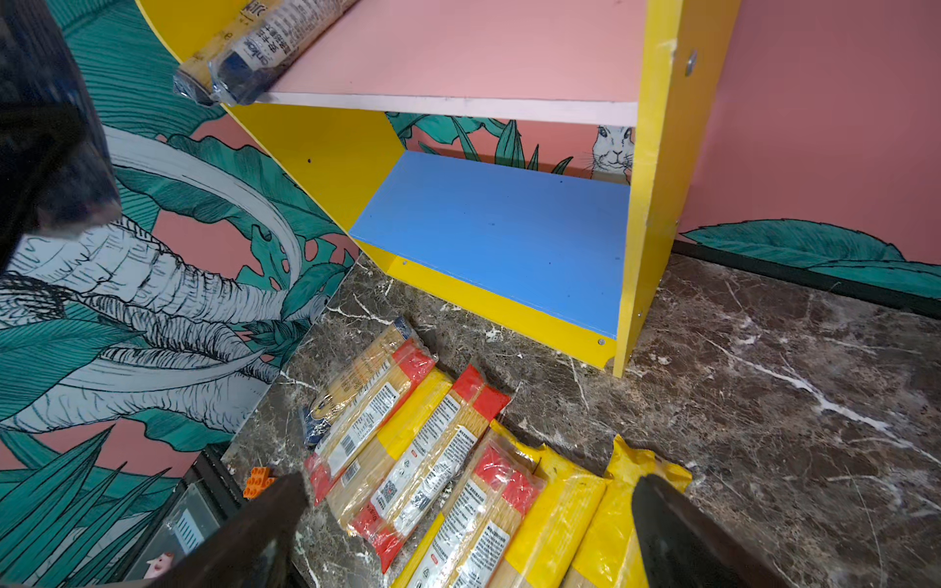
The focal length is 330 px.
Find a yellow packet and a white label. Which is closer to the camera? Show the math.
Yellow packet: pixel (606, 564), depth ≈ 38.3 cm
White label: pixel (383, 401), depth ≈ 54.9 cm
Depths: 38.3 < 54.9
Closer to the camera: yellow packet
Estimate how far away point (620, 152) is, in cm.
49.9
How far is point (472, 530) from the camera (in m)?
0.42
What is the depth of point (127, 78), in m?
0.45
